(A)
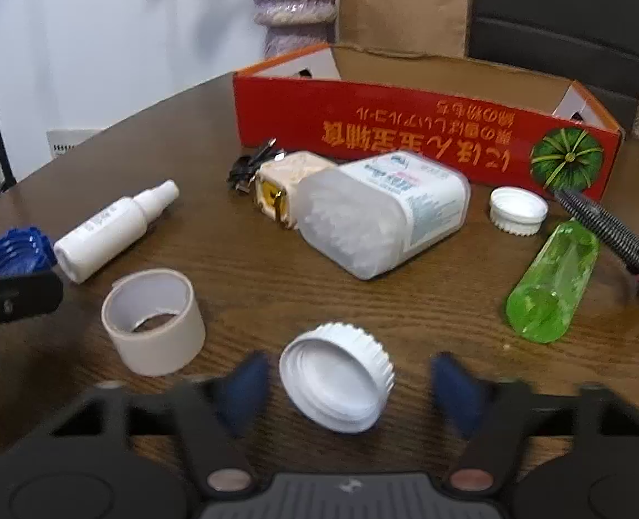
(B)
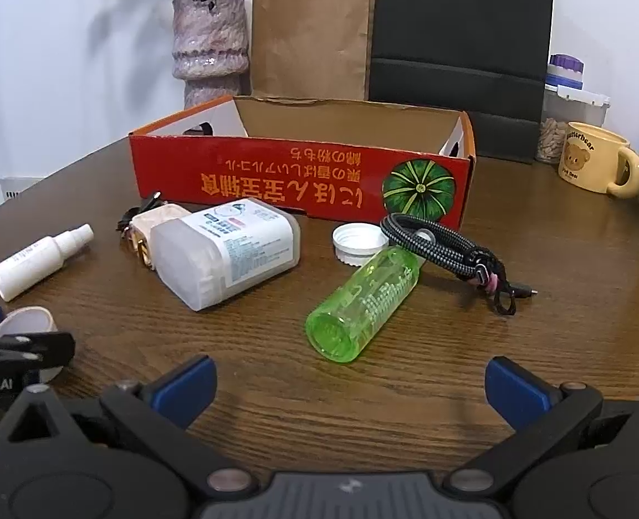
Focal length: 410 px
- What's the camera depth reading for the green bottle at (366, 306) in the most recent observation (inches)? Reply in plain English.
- From the lens, the green bottle at (366, 306) in the most recent observation is about 8.4 inches away.
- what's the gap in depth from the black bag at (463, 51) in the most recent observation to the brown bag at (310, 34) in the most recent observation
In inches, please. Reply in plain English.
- Relative to the black bag at (463, 51) in the most recent observation, the brown bag at (310, 34) in the most recent observation is further back by 3.5 inches.
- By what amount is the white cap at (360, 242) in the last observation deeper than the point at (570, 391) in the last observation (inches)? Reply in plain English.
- The extra depth of the white cap at (360, 242) in the last observation over the point at (570, 391) in the last observation is 8.5 inches.
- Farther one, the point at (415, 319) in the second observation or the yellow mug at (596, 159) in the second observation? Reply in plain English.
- Ranking the point at (415, 319) in the second observation and the yellow mug at (596, 159) in the second observation by depth, the farther comes out as the yellow mug at (596, 159) in the second observation.
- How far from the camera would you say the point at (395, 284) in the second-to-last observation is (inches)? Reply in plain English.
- From the lens, the point at (395, 284) in the second-to-last observation is about 8.6 inches away.
